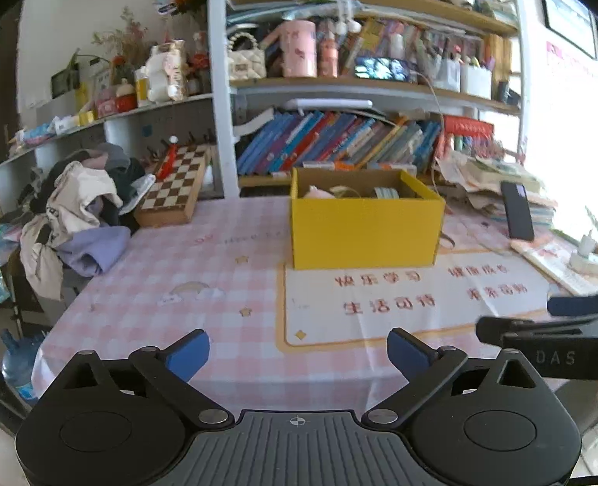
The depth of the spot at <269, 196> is 32.9 in.
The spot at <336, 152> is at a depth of 32.6 in.
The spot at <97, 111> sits 28.4 in from the camera.
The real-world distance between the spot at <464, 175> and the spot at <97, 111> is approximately 45.4 in.
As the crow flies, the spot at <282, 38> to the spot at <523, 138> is 31.5 in.
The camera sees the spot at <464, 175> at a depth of 26.9 in.
